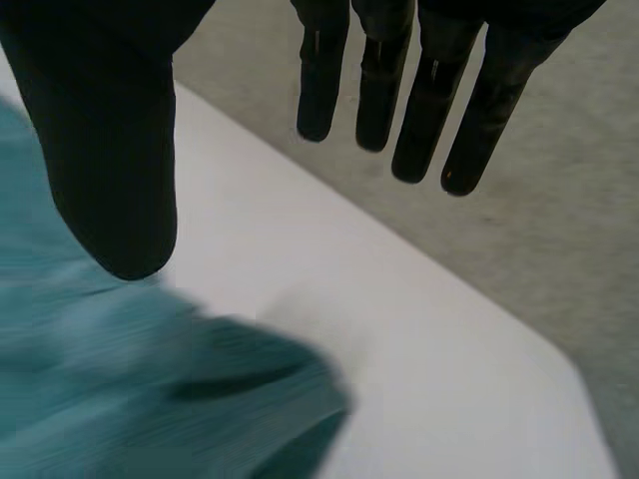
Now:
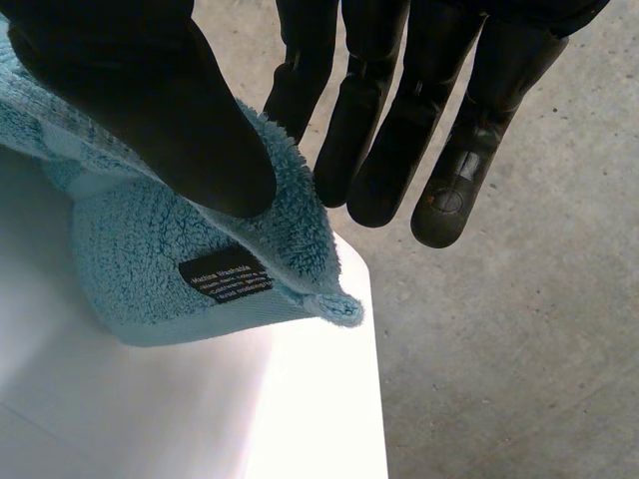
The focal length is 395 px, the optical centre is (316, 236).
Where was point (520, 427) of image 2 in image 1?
out of view
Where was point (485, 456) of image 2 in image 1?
out of view
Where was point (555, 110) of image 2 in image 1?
out of view
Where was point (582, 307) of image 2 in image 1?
out of view
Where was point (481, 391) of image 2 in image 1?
out of view
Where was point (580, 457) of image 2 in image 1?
out of view
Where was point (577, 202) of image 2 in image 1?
out of view
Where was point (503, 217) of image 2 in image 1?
out of view
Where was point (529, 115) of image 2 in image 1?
out of view
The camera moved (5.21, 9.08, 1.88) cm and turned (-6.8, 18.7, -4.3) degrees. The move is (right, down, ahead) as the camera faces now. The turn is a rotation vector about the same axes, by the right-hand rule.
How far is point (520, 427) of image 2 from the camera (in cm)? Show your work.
Same point in image 1: out of view, so can't triangulate
Estimated depth ≈ 83.8 cm
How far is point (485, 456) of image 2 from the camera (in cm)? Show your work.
Same point in image 1: out of view, so can't triangulate
Estimated depth ≈ 87.6 cm
